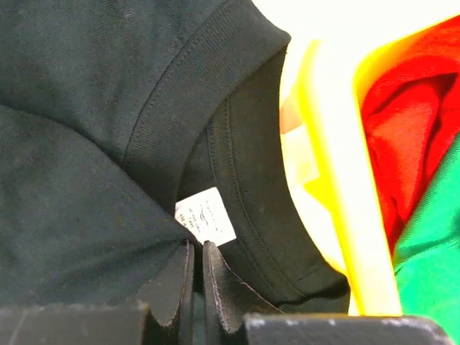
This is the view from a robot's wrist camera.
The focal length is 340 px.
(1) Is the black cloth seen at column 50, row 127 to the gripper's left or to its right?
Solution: left
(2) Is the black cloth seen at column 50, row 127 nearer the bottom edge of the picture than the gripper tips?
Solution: no
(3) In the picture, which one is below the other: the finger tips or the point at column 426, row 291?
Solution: the point at column 426, row 291
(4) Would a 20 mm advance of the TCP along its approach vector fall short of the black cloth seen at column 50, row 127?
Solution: yes
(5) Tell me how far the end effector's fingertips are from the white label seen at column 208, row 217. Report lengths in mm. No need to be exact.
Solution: 16
